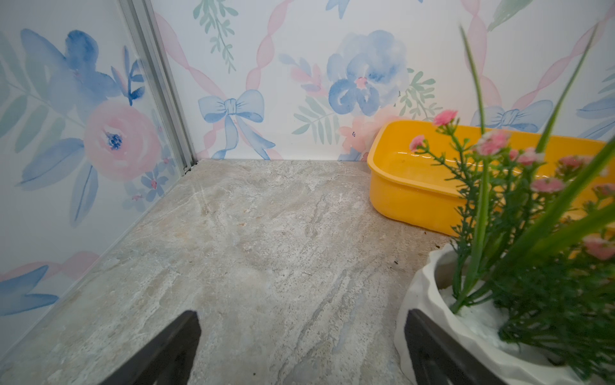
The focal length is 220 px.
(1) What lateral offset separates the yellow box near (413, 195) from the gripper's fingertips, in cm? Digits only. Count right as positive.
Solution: 13.3
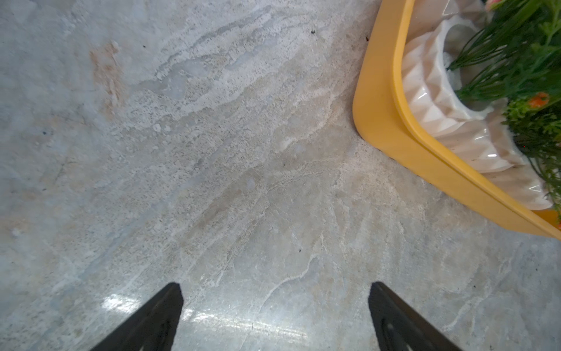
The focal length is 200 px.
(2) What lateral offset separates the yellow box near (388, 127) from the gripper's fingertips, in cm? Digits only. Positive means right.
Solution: 9.8
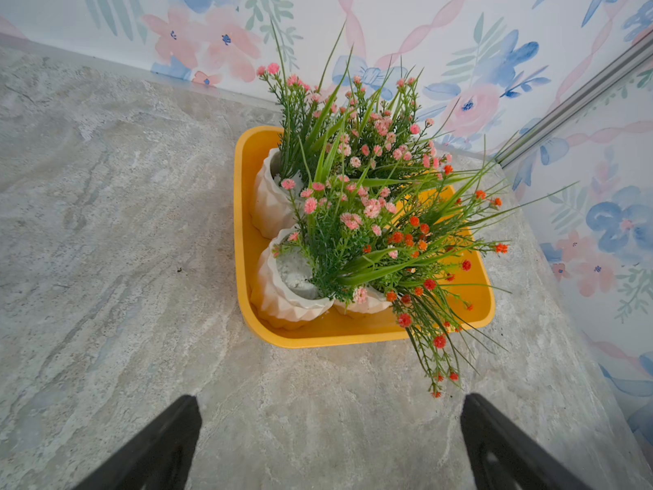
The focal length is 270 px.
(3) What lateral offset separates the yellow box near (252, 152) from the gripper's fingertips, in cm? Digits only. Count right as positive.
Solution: -9.3
